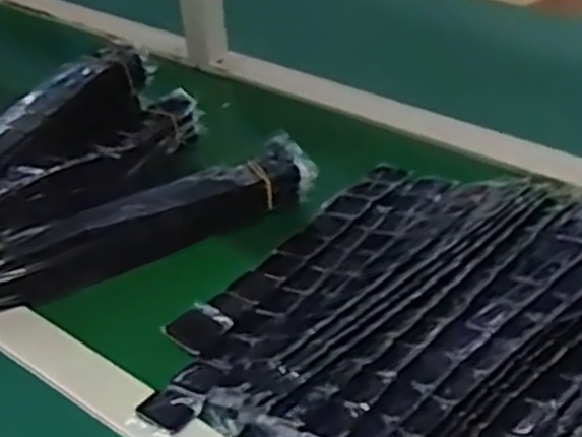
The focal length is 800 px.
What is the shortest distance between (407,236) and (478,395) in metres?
0.205

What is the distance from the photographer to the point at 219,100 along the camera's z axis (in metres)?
0.932

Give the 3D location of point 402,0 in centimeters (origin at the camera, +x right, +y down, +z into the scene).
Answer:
(16.5, -32.3, 119.1)

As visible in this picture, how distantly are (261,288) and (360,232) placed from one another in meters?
0.107

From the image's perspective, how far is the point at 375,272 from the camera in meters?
0.650

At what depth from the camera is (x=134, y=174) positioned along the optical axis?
30.66 inches

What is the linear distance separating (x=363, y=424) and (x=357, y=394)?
25 millimetres

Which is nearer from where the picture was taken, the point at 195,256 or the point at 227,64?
the point at 195,256

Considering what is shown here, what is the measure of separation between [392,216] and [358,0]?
0.595 m

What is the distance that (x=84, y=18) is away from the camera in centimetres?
114.7

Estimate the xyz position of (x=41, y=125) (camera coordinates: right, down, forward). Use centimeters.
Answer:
(-23.7, -8.8, 75.3)

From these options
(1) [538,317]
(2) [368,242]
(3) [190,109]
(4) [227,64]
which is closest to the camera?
(1) [538,317]

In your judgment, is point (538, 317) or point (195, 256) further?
point (195, 256)

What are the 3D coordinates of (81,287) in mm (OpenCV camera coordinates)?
(-182, 60, 691)

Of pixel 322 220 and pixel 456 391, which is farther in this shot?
pixel 322 220

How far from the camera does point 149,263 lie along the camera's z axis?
0.709 meters

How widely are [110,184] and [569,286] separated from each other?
16.25 inches

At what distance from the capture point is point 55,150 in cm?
72.1

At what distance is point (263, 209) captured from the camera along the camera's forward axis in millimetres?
748

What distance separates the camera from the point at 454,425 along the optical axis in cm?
49.9

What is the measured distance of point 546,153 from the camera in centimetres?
80.9

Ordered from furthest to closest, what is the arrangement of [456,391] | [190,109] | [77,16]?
[77,16], [190,109], [456,391]

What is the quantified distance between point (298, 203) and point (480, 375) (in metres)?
0.290
